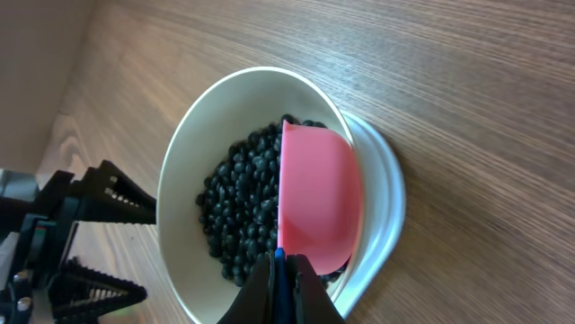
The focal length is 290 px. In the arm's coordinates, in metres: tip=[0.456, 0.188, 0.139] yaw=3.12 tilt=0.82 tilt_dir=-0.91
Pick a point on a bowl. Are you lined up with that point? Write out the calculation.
Bowl: at (199, 142)
Spot straight below the gripper: (331, 255)
Error right in the picture ≈ -0.125 m
Error up in the picture ≈ 0.072 m
Picture right, in the arm's axes = (cos(yaw), sin(yaw)) = (cos(3.12), sin(3.12)) = (-1.000, 0.022)
Picture up, in the arm's axes = (-sin(yaw), cos(yaw)) = (-0.022, -1.000)
Move = error right × picture right + error up × picture up = -0.125 × (-1.000, 0.022) + 0.072 × (-0.022, -1.000) = (0.123, -0.075) m
New position = tip + move = (0.456, 0.188) + (0.123, -0.075) = (0.579, 0.113) m
Distance to move = √(0.123² + (-0.075)²) = 0.144 m
Lined up (within 0.02 m)? 0.144 ≥ 0.02, so no
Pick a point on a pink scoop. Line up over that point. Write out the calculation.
Pink scoop: at (320, 180)
Spot straight below the gripper: (331, 255)
Error right in the picture ≈ -0.001 m
Error up in the picture ≈ 0.032 m
Picture right, in the arm's axes = (cos(yaw), sin(yaw)) = (cos(3.12), sin(3.12)) = (-1.000, 0.022)
Picture up, in the arm's axes = (-sin(yaw), cos(yaw)) = (-0.022, -1.000)
Move = error right × picture right + error up × picture up = -0.001 × (-1.000, 0.022) + 0.032 × (-0.022, -1.000) = (0.000, -0.032) m
New position = tip + move = (0.456, 0.188) + (0.000, -0.032) = (0.456, 0.156) m
Distance to move = √(0.000² + (-0.032)²) = 0.032 m
Already lined up (within 0.02 m)? 0.032 ≥ 0.02, so no
